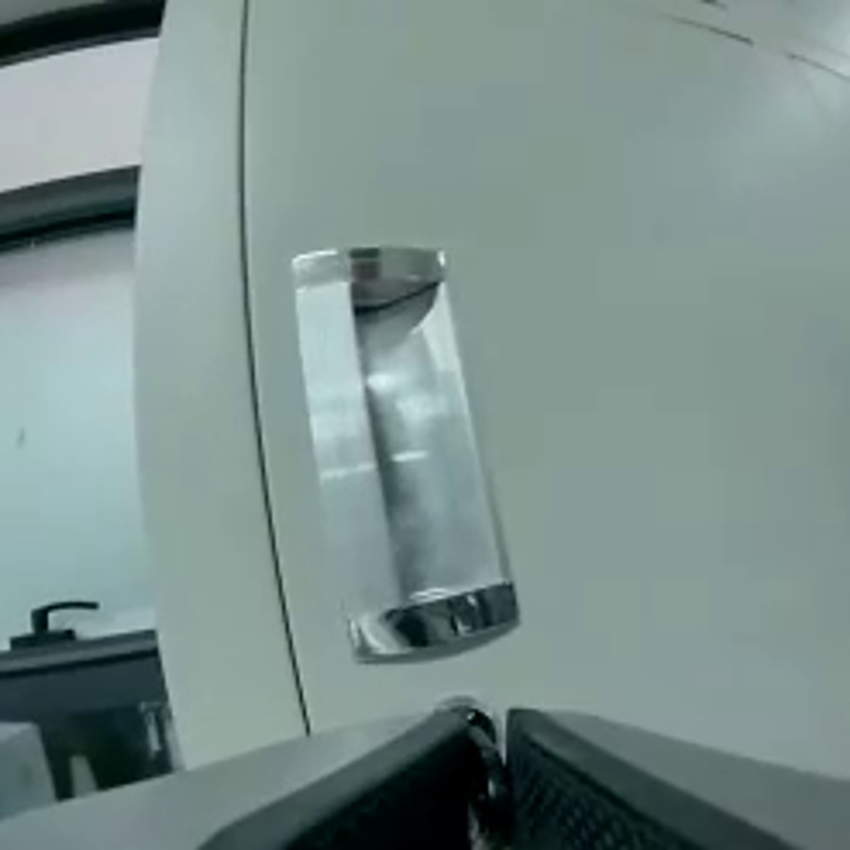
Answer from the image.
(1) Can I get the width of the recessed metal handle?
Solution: 42 millimetres
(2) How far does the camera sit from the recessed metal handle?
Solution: 132 millimetres
